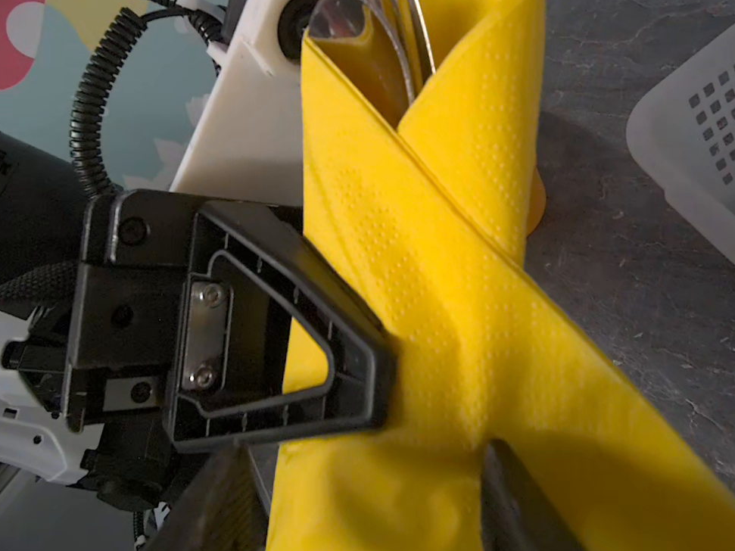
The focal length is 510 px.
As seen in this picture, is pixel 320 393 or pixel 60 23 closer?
pixel 320 393

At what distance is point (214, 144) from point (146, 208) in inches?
1.28

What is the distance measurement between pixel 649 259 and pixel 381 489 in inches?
13.77

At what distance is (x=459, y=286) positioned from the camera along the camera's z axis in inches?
3.74

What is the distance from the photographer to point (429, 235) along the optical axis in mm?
96

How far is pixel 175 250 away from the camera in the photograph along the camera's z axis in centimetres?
14.7

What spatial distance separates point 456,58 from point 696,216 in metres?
0.24

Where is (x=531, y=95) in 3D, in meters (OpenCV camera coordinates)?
(0.031, -0.032, 0.093)

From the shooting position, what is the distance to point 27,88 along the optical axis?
547 millimetres

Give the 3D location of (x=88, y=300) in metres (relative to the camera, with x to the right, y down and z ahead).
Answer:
(-0.075, 0.005, 0.140)

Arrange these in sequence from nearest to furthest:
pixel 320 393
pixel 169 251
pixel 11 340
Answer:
pixel 320 393 < pixel 169 251 < pixel 11 340

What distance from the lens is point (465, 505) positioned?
100 mm

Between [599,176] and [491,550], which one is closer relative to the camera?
[491,550]

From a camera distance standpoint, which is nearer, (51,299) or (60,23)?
(51,299)

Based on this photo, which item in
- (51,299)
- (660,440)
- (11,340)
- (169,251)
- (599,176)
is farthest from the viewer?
(599,176)

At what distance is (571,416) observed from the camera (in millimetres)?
91

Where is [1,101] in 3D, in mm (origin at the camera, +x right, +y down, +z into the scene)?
(-409, -182, 542)

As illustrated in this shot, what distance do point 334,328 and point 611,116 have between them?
434 mm

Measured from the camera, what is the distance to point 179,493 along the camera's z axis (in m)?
0.46

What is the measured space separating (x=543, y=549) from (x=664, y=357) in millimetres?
330

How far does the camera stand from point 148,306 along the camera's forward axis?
0.15m

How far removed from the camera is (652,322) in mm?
366

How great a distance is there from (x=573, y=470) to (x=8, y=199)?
0.20m
